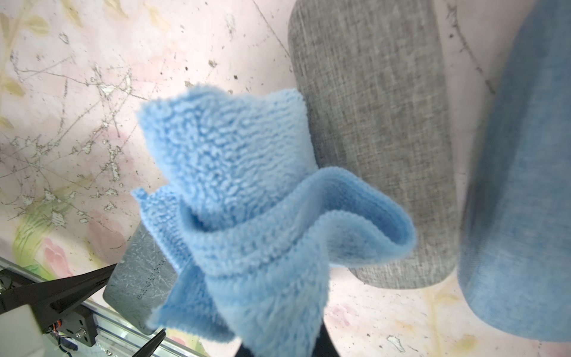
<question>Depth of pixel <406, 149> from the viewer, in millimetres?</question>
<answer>88 millimetres</answer>
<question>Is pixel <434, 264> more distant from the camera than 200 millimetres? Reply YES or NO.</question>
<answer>NO</answer>
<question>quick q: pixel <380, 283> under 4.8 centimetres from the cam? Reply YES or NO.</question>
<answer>NO</answer>
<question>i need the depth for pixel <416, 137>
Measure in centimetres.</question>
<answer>8.6 centimetres</answer>
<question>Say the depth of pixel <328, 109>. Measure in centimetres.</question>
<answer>9.1 centimetres</answer>
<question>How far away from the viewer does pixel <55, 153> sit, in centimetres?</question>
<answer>21.6 centimetres</answer>
